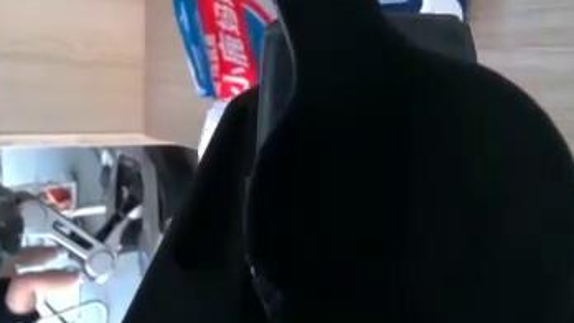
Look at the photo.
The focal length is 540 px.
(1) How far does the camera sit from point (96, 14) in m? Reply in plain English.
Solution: That's 0.880 m.
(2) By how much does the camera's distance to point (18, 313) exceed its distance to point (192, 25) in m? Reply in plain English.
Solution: About 2.259 m.
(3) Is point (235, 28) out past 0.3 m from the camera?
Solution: yep
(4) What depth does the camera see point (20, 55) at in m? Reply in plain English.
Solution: 0.824 m or so.
